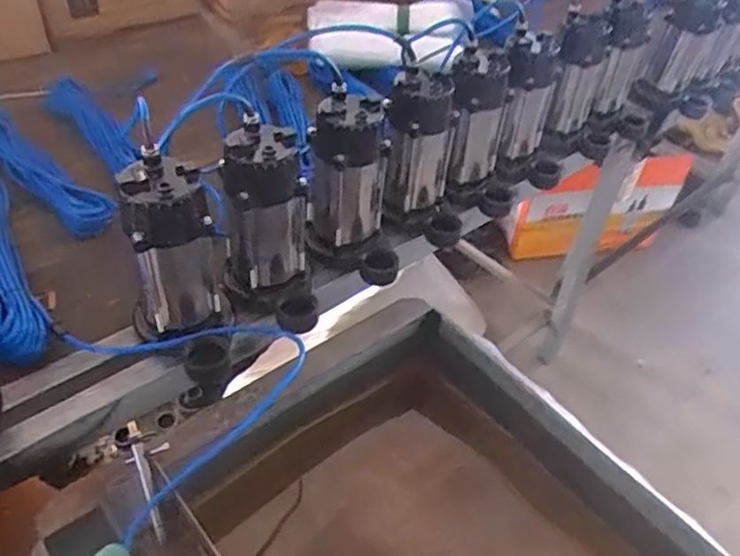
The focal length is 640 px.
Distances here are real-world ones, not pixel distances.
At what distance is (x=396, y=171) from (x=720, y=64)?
0.929 meters

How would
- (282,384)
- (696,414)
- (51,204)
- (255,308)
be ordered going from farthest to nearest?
(696,414), (51,204), (255,308), (282,384)

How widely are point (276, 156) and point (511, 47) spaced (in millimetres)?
459

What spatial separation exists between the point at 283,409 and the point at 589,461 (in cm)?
38.6

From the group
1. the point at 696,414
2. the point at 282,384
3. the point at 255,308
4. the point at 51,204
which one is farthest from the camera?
the point at 696,414

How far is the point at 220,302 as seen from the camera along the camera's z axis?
79.5 centimetres

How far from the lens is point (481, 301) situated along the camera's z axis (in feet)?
6.930

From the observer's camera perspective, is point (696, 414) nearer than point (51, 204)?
No

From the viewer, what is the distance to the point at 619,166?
1.382 m

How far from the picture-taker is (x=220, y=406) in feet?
2.400

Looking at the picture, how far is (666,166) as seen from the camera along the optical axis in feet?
6.161

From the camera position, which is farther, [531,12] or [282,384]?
[531,12]

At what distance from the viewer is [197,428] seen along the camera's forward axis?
0.721 metres

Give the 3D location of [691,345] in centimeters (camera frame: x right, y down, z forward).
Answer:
(92.1, 19.4, 183.7)

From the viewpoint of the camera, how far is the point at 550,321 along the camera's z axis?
1.730 metres

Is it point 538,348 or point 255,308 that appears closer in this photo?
point 255,308

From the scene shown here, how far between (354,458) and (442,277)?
2.688ft

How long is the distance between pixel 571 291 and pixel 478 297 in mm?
466

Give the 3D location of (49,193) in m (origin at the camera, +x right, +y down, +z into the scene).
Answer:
(-0.476, -0.126, 0.953)

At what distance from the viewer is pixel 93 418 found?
74.5cm

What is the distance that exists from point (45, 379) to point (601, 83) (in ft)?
3.316

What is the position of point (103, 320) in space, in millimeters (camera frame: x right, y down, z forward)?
(-360, 57, 866)

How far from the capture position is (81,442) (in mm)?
745
